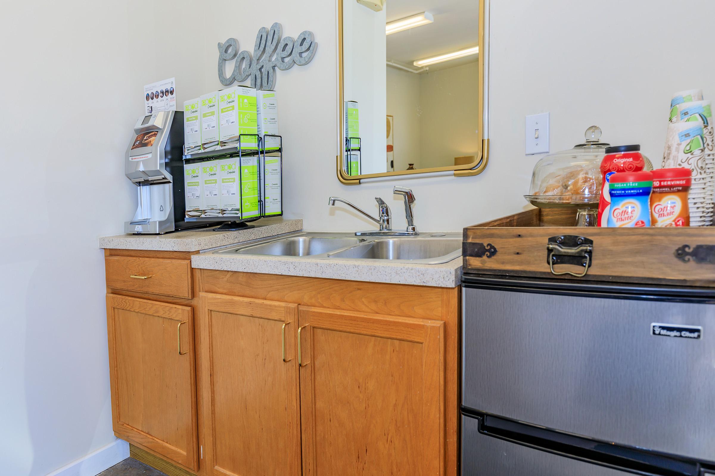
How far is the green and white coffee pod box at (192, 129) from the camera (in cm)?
174.1
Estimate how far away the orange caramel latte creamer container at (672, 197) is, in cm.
82.5
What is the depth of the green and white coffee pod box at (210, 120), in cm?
166.5
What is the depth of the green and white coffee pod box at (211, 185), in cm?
169.2
